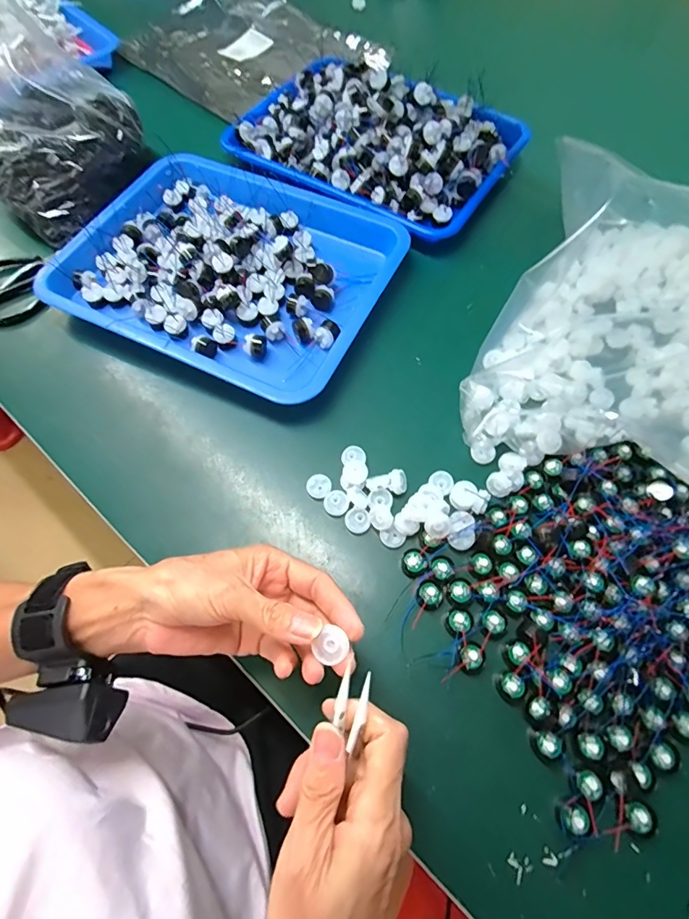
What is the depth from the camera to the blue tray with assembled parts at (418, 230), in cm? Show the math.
Edges: (220, 141), (530, 132)
Actual span parallel to the image plane ≈ 38.1 cm
Span in pixels = √((530 - 220)² + (141 - 132)²) = 310 px
Focal length ≈ 450 px
Depth = focal length × actual span / span in pixels = 450 × 38.1 / 310 = 55.3 cm
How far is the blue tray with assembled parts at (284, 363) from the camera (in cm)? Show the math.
Edges: (97, 215), (361, 328)
Actual span parallel to the image plane ≈ 30.3 cm
Span in pixels = √((361 - 97)² + (328 - 215)²) = 287 px
Depth = focal length × actual span / span in pixels = 450 × 30.3 / 287 = 47.5 cm
